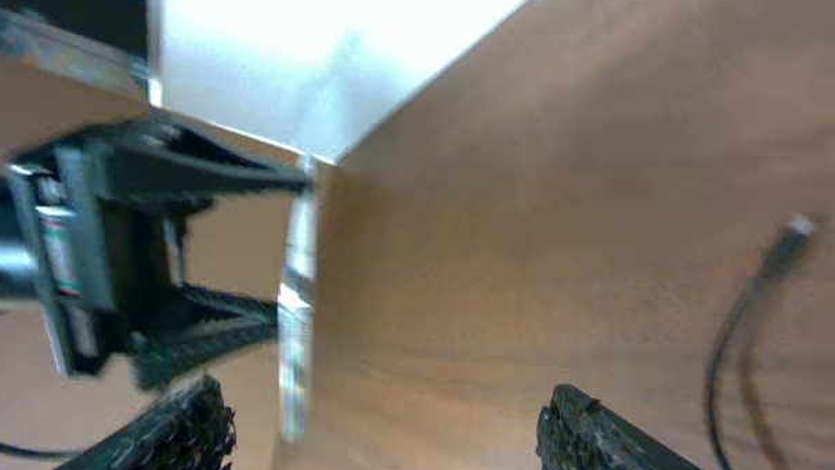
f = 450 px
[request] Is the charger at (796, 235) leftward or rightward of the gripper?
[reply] right
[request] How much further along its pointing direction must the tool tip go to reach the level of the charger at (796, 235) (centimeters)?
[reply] 12.9
